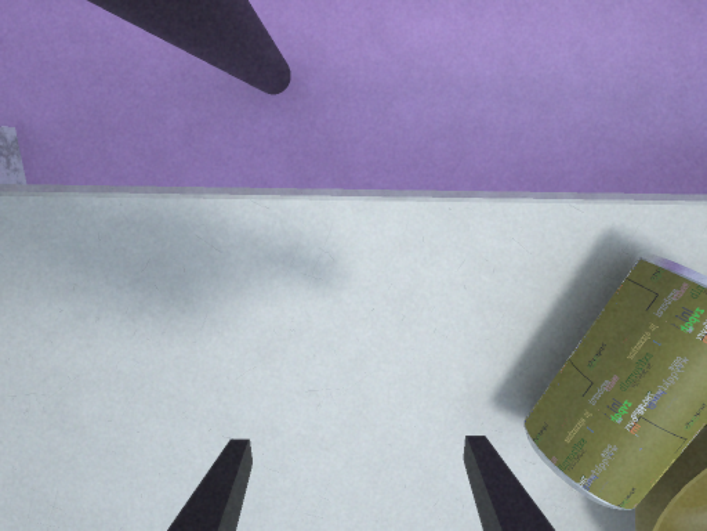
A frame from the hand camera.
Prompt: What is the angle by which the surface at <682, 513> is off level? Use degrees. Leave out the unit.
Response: 9

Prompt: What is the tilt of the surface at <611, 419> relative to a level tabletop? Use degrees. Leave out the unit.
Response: 45

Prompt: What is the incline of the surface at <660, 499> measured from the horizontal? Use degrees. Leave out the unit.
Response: 75

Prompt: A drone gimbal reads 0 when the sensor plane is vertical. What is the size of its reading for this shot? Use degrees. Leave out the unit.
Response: 72

